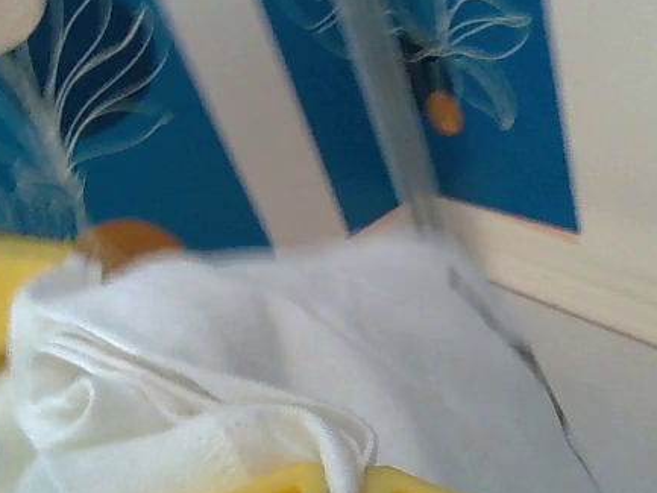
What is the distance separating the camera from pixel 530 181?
0.692 metres

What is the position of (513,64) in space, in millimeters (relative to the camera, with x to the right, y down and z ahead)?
(193, -188, 625)

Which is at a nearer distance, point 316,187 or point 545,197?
point 545,197

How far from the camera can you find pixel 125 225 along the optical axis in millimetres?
687

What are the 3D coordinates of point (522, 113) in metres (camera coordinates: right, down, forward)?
(0.211, -0.144, 0.649)

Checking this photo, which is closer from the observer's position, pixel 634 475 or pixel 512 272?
pixel 634 475

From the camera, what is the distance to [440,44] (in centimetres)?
70.3

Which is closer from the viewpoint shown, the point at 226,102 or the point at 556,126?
the point at 556,126

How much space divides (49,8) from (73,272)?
53.1cm

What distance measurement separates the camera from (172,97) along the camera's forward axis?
0.684 metres

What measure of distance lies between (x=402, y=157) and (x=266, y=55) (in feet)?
0.787

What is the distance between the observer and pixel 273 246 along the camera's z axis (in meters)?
0.796

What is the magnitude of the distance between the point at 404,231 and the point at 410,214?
0.027 m

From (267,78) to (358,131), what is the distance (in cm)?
15.1

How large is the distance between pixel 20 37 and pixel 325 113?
0.356 m

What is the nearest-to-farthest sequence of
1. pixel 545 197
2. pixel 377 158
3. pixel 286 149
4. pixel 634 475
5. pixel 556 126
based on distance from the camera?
pixel 634 475 < pixel 556 126 < pixel 545 197 < pixel 286 149 < pixel 377 158

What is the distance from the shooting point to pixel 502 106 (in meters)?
0.669

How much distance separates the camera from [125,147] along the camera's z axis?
66.9cm

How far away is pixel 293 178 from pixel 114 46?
262mm

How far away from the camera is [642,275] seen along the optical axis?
0.619 m

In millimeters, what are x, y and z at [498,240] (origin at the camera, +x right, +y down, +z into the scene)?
(229, -8, 800)

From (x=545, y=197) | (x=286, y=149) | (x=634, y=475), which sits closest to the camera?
(x=634, y=475)

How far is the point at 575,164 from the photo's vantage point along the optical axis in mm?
622
